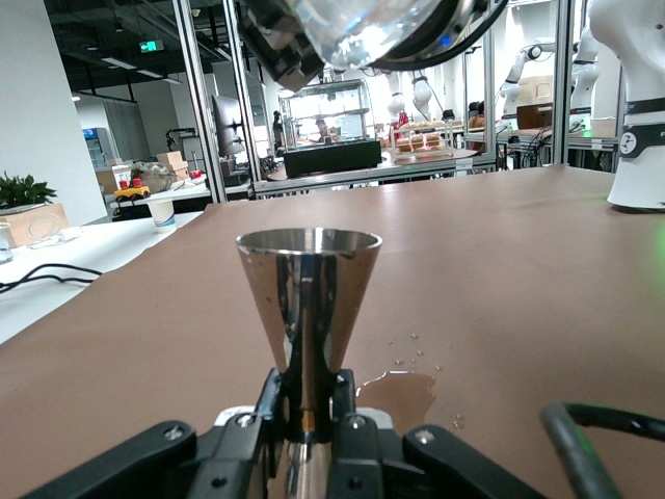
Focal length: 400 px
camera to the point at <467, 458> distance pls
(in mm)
It's about 101 mm away.
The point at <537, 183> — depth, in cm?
It's roughly 107.1 cm from the lens.
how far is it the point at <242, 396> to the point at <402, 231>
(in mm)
The distance is about 512 mm.
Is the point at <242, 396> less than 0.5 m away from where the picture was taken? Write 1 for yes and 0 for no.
1
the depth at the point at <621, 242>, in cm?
It's roughly 56.9 cm from the lens.
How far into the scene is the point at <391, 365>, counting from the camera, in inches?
13.9 in or so.
